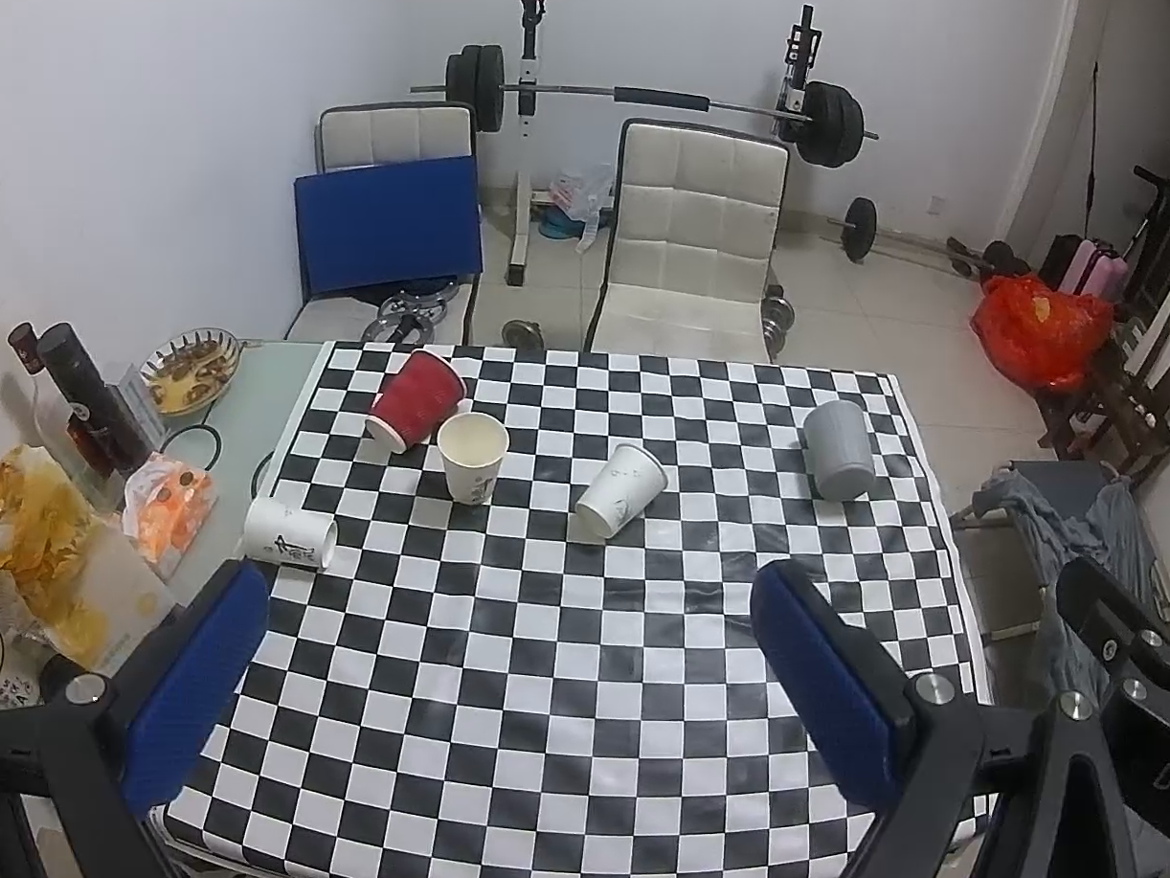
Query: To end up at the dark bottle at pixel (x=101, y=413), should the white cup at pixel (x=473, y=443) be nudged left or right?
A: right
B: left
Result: B
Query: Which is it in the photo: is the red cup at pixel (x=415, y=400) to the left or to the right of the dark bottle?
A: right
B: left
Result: A
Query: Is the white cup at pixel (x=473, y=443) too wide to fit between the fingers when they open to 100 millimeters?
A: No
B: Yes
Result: A
